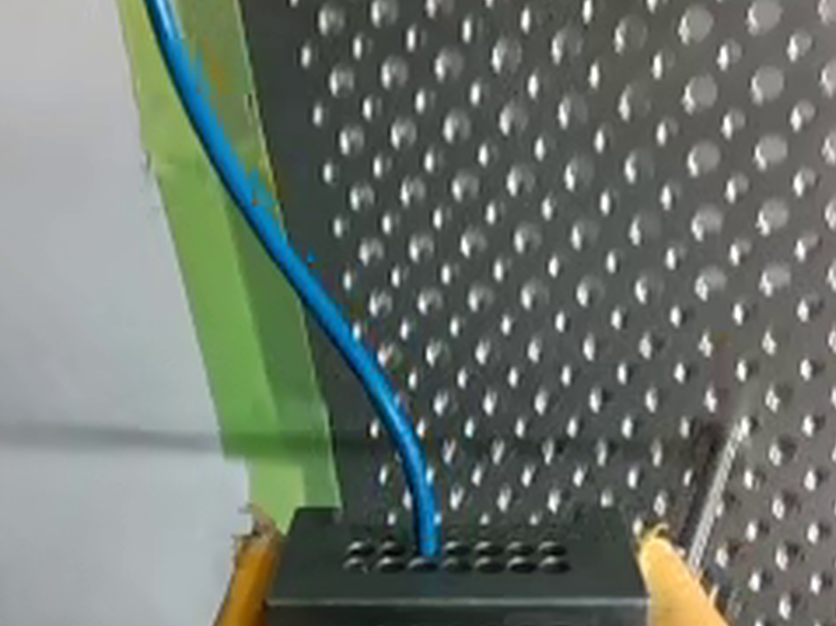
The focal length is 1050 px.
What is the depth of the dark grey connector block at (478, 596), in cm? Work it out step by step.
True size ~ 4.0 cm
Endpoints: (267, 596), (645, 596)
Size in pixels = 645 - 267 = 378 px
Depth = focal length * true size / size in pixels = 1050 * 4.0 / 378 = 11.1 cm
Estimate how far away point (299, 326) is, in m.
0.41
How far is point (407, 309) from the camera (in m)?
0.39
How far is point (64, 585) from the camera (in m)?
0.52
